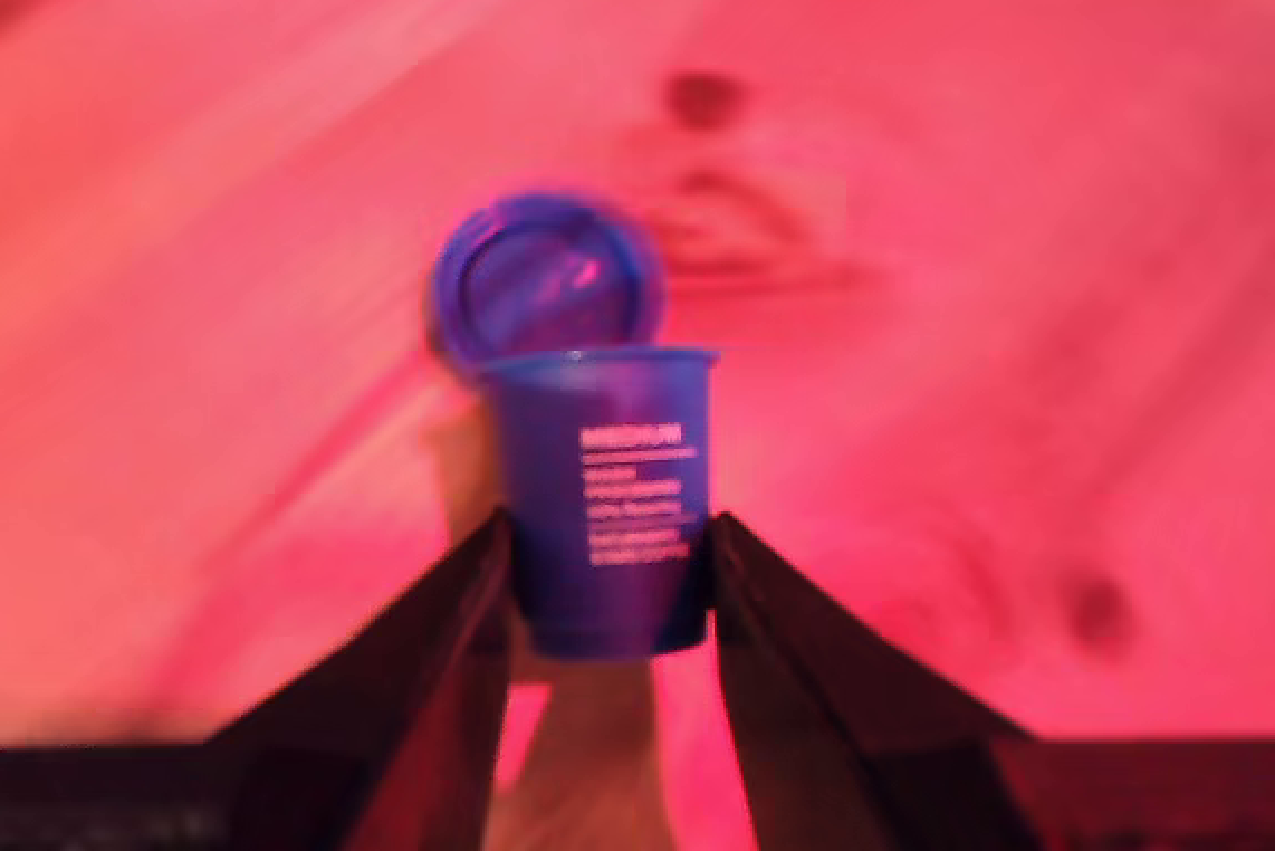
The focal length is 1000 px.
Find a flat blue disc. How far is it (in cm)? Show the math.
Pixel: (543, 278)
Endpoints: (428, 299), (656, 254)
Size in pixels = √((656 - 428)² + (299 - 254)²) = 232 px
True size ≈ 4.0 cm
Distance = focal length × true size / size in pixels = 1000 × 4.0 / 232 = 17.2 cm
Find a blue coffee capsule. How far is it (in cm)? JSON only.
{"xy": [599, 494], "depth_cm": 11.5}
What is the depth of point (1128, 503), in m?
0.171
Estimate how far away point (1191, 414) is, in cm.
17.8
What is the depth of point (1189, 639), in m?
0.165
